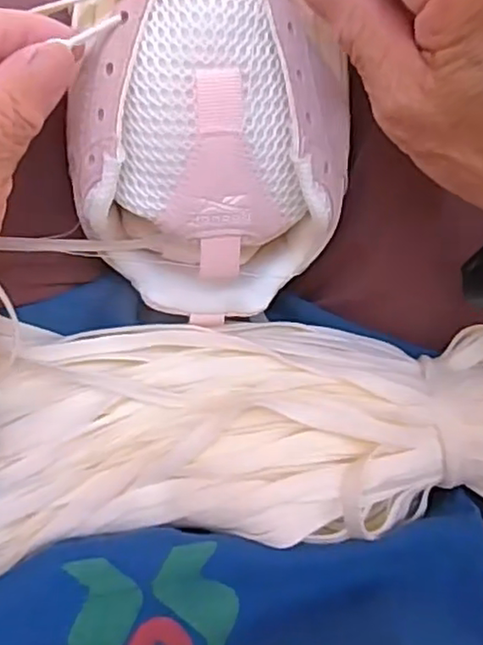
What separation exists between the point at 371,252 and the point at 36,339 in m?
0.153

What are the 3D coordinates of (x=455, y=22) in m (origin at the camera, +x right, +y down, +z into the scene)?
(0.054, -0.076, 0.159)

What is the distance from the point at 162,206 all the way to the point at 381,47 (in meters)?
0.091

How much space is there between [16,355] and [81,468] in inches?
2.15

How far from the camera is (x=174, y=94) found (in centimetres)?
20.6

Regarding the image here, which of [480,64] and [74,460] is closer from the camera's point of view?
[480,64]

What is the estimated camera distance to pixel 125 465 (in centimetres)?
27.4

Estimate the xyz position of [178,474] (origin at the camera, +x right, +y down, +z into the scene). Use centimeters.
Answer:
(-2.6, 6.0, 26.7)

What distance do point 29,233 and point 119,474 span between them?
0.347 feet

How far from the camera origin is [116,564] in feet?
0.856

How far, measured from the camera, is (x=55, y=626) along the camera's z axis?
256 millimetres

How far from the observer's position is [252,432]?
26.3cm

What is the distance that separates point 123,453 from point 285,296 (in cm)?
11.7

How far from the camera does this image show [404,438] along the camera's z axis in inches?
10.56

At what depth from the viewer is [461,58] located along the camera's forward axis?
0.164m

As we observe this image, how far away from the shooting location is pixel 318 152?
8.90 inches

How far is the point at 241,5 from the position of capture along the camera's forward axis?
201mm

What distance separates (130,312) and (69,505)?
8.8cm

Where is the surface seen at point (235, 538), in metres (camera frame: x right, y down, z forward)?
(-0.003, 0.083, 0.264)
